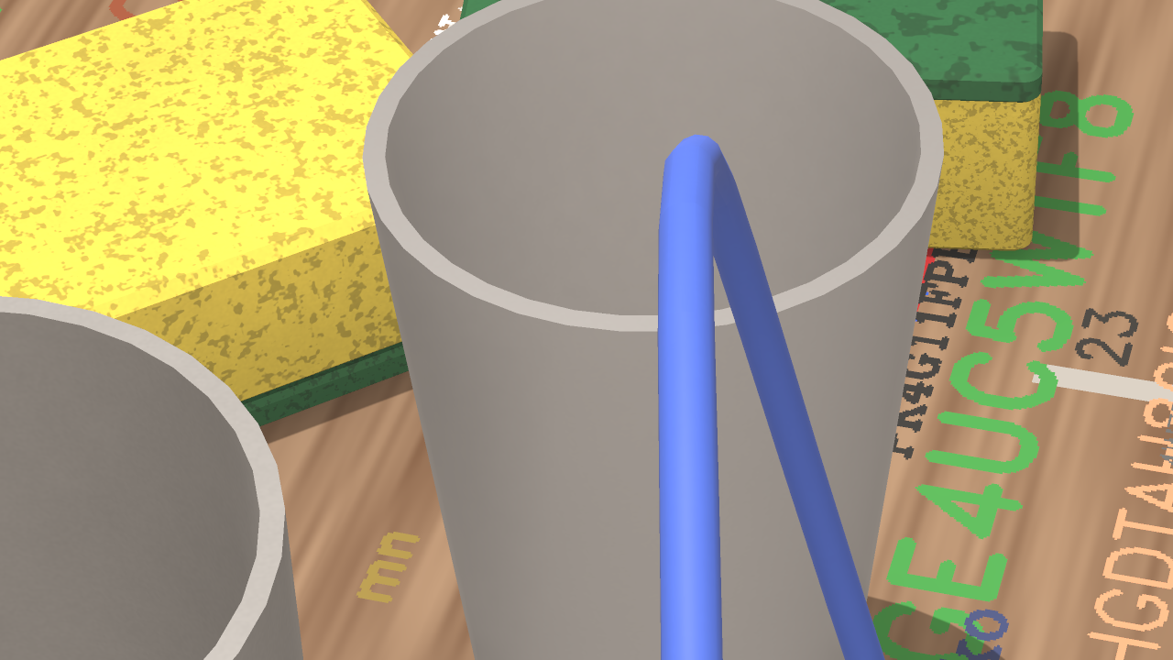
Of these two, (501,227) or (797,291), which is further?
(501,227)

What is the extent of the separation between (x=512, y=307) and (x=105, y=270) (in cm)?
14.3

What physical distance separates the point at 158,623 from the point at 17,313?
0.175ft

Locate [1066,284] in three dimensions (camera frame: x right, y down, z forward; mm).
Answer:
(83, -8, 625)

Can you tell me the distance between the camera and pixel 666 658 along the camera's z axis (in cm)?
23.9

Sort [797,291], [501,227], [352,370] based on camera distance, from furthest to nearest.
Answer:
[352,370]
[501,227]
[797,291]

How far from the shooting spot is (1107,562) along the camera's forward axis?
57.4cm

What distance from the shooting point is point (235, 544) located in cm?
45.9

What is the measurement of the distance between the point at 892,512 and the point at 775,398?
0.769 ft

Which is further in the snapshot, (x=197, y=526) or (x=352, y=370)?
(x=352, y=370)

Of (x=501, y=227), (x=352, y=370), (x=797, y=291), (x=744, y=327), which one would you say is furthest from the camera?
(x=352, y=370)

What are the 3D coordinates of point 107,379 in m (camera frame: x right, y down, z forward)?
(-0.061, 0.006, 0.461)

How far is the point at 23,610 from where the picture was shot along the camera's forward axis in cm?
49.5

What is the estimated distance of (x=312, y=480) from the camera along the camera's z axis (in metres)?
0.59

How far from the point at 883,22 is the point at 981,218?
0.04 meters

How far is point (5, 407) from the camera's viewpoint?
0.47 meters

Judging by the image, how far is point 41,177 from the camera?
1.963 feet

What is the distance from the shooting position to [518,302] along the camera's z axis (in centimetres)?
45.4

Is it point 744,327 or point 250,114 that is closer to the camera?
point 744,327

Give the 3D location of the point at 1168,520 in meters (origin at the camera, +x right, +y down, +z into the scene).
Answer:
(0.094, 0.031, 0.581)

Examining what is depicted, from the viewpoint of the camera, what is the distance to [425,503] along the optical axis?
589mm

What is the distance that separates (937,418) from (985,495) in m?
0.02

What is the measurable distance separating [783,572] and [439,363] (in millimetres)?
57
